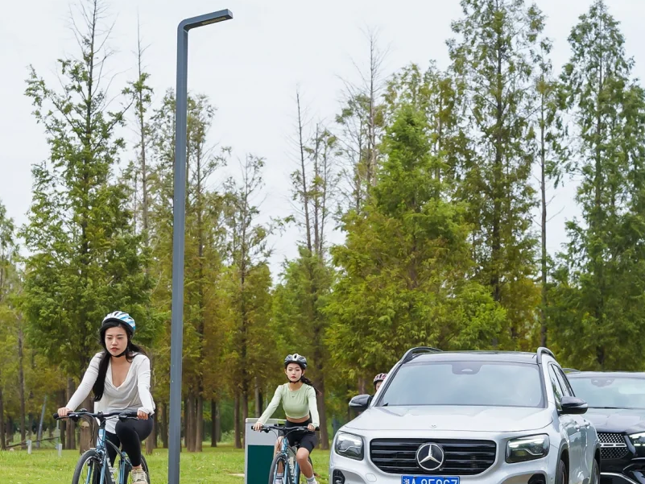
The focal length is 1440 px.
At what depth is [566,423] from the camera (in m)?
13.9

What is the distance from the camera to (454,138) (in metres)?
51.3

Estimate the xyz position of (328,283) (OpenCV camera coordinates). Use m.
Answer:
(0.20, 1.55, 53.64)

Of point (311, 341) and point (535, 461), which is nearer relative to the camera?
point (535, 461)

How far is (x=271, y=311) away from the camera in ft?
185

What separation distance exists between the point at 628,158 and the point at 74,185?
27.0 m

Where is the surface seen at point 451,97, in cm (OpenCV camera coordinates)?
(454, -510, 5148)

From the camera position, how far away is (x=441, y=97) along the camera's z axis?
51523 millimetres

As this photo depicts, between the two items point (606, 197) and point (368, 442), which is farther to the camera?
point (606, 197)

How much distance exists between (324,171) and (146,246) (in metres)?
18.4

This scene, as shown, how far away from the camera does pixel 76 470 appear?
33.8 ft

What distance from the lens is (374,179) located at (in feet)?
166

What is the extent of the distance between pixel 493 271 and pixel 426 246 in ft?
24.0

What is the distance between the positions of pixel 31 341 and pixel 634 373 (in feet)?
63.1

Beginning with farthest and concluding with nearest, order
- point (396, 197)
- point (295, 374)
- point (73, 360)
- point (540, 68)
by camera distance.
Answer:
1. point (540, 68)
2. point (396, 197)
3. point (73, 360)
4. point (295, 374)

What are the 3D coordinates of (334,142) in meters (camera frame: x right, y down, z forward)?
(0.44, -3.71, 53.83)

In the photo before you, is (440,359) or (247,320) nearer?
(440,359)

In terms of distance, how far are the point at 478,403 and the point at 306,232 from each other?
4149 cm

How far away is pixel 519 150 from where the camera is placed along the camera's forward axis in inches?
2030

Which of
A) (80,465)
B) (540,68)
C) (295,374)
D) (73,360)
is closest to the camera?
(80,465)

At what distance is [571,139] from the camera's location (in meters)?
54.0

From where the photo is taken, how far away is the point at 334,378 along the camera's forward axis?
58.1 meters

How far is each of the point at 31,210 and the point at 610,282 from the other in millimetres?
25845
